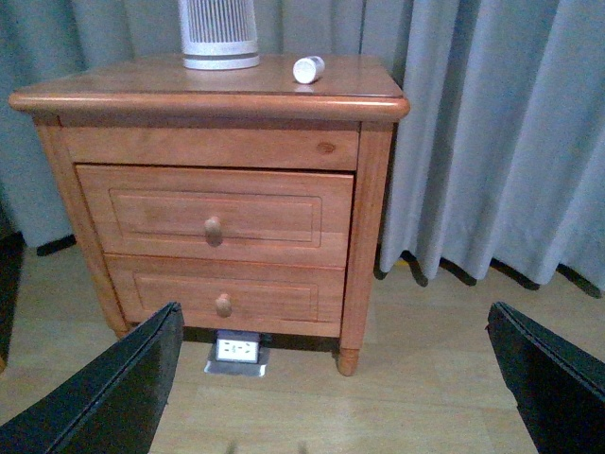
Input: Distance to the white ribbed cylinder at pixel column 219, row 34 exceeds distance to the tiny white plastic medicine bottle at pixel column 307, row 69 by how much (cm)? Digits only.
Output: 10.4
